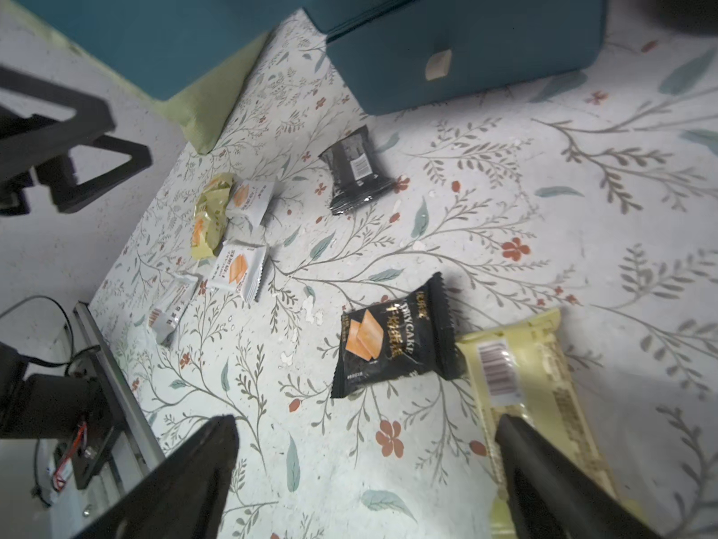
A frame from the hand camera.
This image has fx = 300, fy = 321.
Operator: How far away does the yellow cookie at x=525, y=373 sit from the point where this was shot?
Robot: The camera is 0.135 meters from the yellow cookie at x=525, y=373.
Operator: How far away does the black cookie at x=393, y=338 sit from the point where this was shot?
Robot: The camera is 0.176 meters from the black cookie at x=393, y=338.
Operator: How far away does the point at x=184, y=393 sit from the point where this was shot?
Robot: The camera is 0.299 meters from the point at x=184, y=393.
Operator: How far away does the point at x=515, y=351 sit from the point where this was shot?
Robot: The camera is 0.140 meters from the point at x=515, y=351.
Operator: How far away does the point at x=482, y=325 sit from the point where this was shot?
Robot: The camera is 0.169 meters from the point at x=482, y=325.
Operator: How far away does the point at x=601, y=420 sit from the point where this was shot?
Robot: The camera is 0.128 meters from the point at x=601, y=420.
